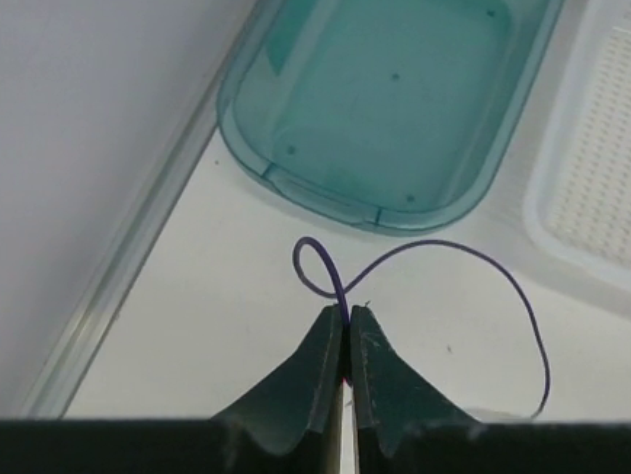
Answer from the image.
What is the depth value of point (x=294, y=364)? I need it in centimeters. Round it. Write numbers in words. Ten centimetres
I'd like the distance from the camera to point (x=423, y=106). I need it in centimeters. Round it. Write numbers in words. Fifty-nine centimetres
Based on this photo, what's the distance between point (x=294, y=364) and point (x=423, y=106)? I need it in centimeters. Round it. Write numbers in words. Fifty-three centimetres
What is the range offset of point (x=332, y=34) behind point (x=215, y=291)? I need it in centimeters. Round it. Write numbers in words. Eight centimetres
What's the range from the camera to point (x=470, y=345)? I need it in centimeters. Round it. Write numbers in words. Fifty-one centimetres
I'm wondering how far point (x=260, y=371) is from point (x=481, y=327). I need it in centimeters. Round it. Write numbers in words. Twenty-one centimetres
